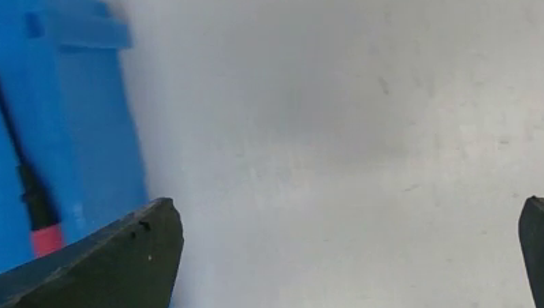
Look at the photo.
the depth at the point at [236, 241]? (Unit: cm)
39.1 cm
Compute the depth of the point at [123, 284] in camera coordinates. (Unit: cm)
11.9 cm
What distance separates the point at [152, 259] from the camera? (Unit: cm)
13.4 cm
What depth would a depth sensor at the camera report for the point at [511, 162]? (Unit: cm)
36.1 cm
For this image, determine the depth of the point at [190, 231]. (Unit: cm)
39.3 cm
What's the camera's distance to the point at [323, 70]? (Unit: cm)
36.8 cm
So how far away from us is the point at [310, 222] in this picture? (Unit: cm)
38.3 cm
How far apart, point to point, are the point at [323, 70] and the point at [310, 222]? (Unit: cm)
9.9 cm
